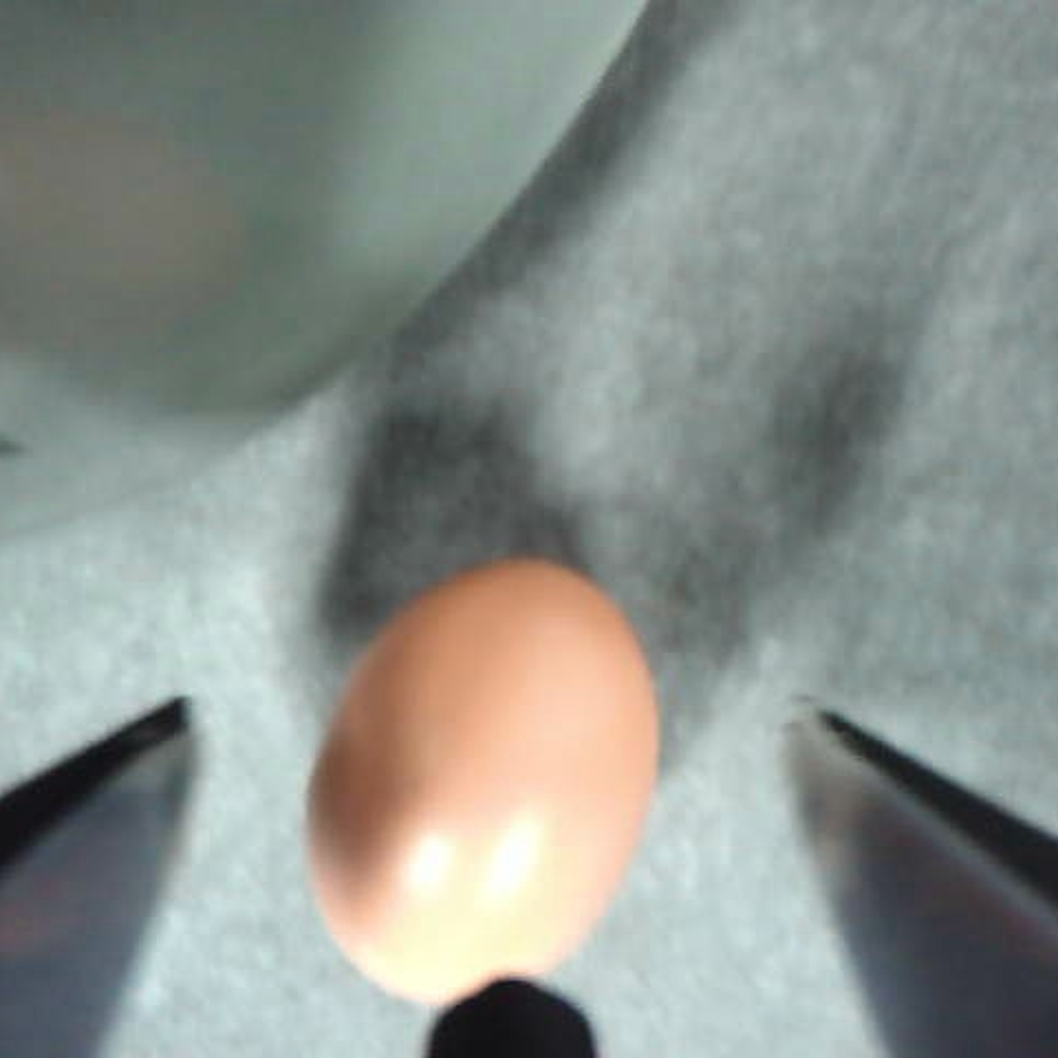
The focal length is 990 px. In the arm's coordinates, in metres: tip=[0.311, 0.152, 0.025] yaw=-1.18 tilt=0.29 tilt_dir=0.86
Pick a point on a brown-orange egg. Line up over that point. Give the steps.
Brown-orange egg: at (486, 776)
Spot straight below the gripper: (490, 718)
Offset right in the image ≈ 0.002 m
Offset up in the image ≈ -0.001 m
Image right, in the arm's axes = (cos(yaw), sin(yaw)) = (cos(-1.18), sin(-1.18)) = (0.381, -0.925)
Image up, in the arm's axes = (-sin(yaw), cos(yaw)) = (0.925, 0.381)
Move = offset right × image right + offset up × image up = 0.002 × (0.381, -0.925) + (-0.001) × (0.925, 0.381) = (0.000, -0.002) m
New position = tip + move = (0.311, 0.152) + (0.000, -0.002) = (0.311, 0.150) m
Distance to move = √(0.000² + (-0.002)²) = 0.002 m
Lined up before moving (within 0.02 m)? 0.002 < 0.02, so yes
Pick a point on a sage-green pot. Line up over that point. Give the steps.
Sage-green pot: at (168, 199)
Spot straight below the gripper: (490, 718)
Offset right in the image ≈ -0.008 m
Offset up in the image ≈ 0.052 m
Image right, in the arm's axes = (cos(yaw), sin(yaw)) = (cos(-1.18), sin(-1.18)) = (0.381, -0.925)
Image up, in the arm's axes = (-sin(yaw), cos(yaw)) = (0.925, 0.381)
Move = offset right × image right + offset up × image up = -0.008 × (0.381, -0.925) + 0.052 × (0.925, 0.381) = (0.045, 0.027) m
New position = tip + move = (0.311, 0.152) + (0.045, 0.027) = (0.356, 0.179) m
Distance to move = √(0.045² + 0.027²) = 0.052 m
Lined up before moving (within 0.02 m)? 0.052 ≥ 0.02, so no
